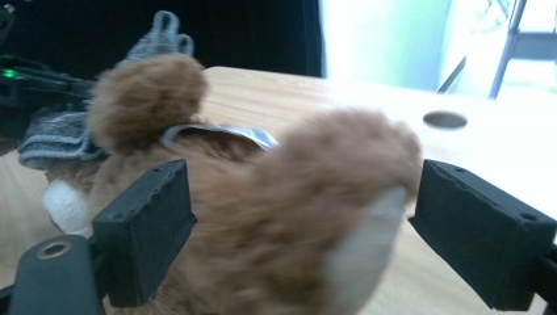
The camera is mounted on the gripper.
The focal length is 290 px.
nearer the camera? the spot at (549, 179) or the spot at (57, 118)
Answer: the spot at (57, 118)
Measured from the camera, is the spot at (59, 103) farther than the spot at (280, 46)? (Y/N)
Answer: N
Can you tell how much farther the camera is from the spot at (403, 38) than from the spot at (41, 229)?
Answer: 125.7 centimeters
I'd like to know the distance between the spot at (549, 179) and the spot at (57, 118).
Answer: 40.6 centimeters
Let me know the depth of the spot at (95, 49).
Answer: 109.0 centimeters
Distance from the spot at (95, 49) to the spot at (41, 229)?
Answer: 104.1 centimeters
The spot at (280, 46) is how far from the spot at (403, 38)?
Answer: 68.3 centimeters
